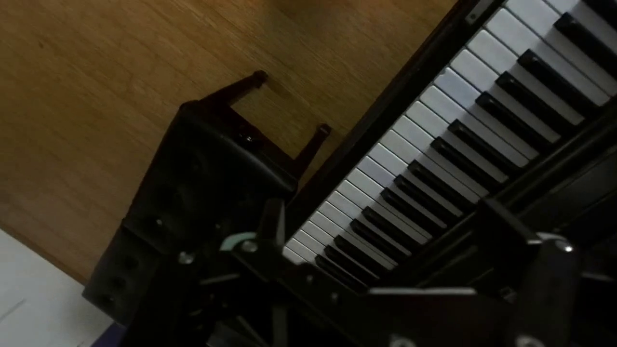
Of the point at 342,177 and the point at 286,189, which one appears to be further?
the point at 286,189

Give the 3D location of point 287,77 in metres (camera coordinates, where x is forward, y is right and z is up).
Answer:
(1.243, -0.083, 0.342)

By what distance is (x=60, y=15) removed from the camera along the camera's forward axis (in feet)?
4.525

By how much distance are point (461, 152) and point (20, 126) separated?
2.084m

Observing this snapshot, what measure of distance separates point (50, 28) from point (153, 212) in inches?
38.87

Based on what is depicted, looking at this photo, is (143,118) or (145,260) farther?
(143,118)

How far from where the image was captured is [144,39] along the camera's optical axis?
1.328 m

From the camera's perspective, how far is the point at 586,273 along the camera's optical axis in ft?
0.356

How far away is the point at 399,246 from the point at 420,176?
11.9 cm

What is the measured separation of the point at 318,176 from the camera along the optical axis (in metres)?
0.538

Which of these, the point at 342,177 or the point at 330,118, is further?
the point at 330,118

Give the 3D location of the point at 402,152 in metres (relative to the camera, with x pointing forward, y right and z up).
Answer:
(0.442, 0.114, 0.028)

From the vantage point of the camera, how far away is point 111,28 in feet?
4.414

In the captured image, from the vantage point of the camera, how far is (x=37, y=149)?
1783 mm

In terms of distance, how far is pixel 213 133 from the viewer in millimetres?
845

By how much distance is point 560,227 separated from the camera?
388 millimetres

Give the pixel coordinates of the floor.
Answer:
[120,86]

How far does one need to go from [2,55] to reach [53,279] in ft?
4.425
